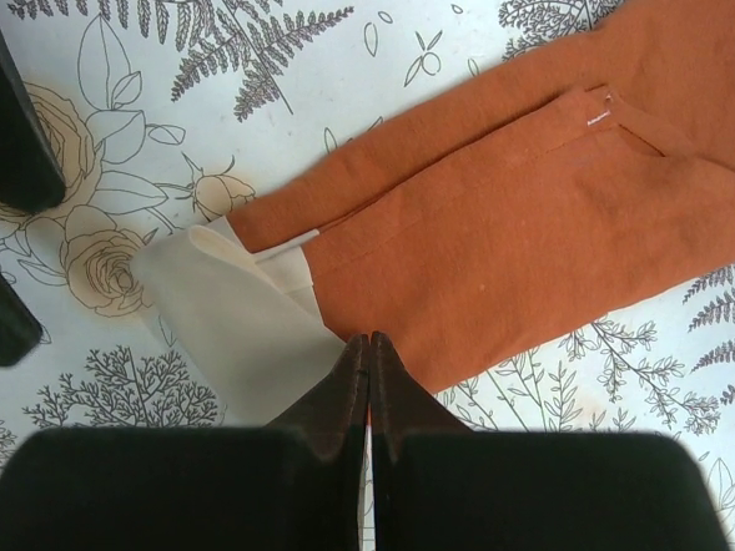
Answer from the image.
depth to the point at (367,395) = 10 centimetres
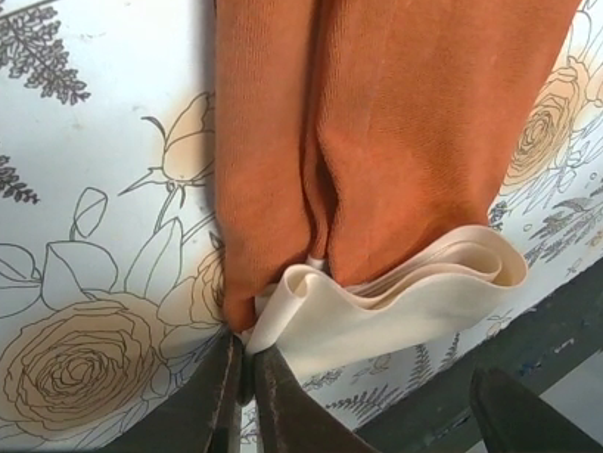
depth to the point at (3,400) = 11 centimetres
